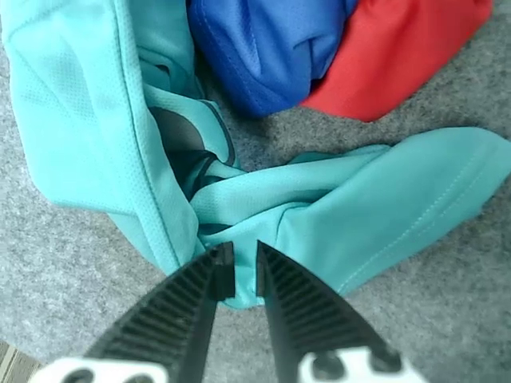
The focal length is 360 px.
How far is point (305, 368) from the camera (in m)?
0.07
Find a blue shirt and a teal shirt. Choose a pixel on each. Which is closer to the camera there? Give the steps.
Blue shirt: at (263, 48), depth ≈ 14.0 cm
Teal shirt: at (239, 191), depth ≈ 16.0 cm
Compare the depths: 14.0 < 16.0
Closer to the camera: blue shirt
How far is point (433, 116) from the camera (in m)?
0.18
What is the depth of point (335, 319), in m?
0.09
